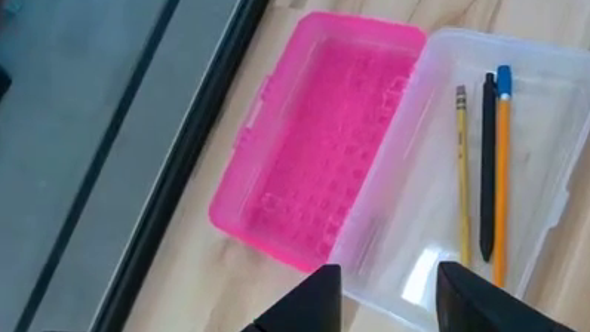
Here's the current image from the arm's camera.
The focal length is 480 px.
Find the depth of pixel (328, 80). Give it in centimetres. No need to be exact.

~45 cm

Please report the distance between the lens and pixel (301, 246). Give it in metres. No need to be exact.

~0.40 m

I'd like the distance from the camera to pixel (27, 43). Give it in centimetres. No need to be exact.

~269 cm

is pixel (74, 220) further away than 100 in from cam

no

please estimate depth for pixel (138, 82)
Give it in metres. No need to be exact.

~2.14 m

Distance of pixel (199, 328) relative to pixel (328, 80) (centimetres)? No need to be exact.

~25 cm

